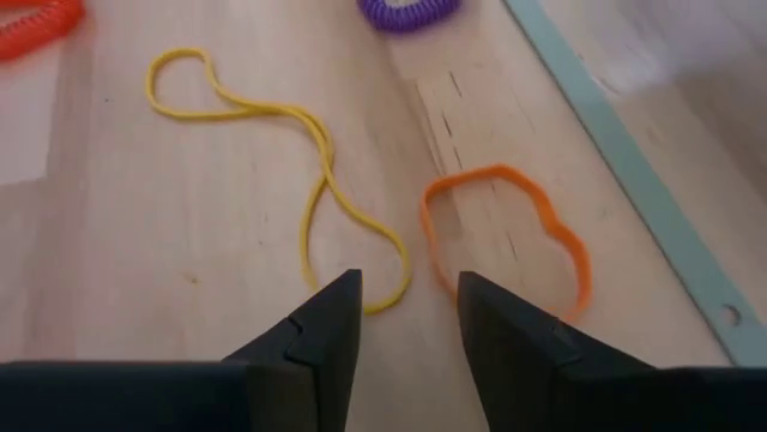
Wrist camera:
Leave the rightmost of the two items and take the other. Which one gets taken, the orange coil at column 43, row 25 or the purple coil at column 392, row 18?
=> the orange coil
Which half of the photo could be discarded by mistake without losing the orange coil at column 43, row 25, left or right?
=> right
